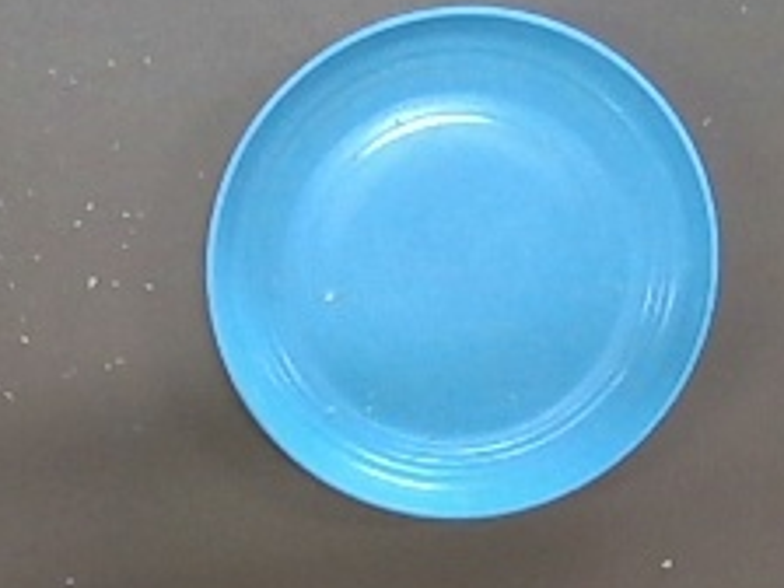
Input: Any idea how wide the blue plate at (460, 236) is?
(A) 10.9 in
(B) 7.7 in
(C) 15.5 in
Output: (B) 7.7 in
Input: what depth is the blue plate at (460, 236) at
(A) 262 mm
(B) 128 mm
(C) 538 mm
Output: (C) 538 mm
